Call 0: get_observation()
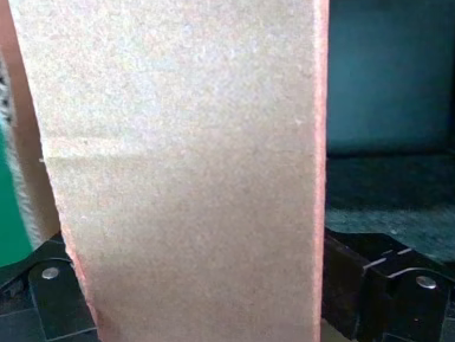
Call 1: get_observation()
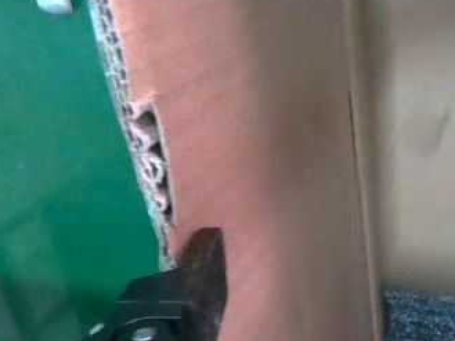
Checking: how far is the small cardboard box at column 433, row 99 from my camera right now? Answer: 11.0 inches.
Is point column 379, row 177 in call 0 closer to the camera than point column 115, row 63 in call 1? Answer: No.
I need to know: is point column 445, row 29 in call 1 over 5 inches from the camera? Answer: Yes.
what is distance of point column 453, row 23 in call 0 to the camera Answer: 15.4 inches.
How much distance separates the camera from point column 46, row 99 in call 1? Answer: 50.2 inches.
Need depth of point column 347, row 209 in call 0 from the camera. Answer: 14.6 inches.
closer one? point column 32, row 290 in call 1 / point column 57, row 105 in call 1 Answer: Point column 57, row 105 in call 1.
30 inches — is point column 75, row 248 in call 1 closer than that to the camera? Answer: No.
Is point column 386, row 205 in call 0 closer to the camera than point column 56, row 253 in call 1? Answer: Yes.
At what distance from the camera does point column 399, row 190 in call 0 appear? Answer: 15.1 inches.
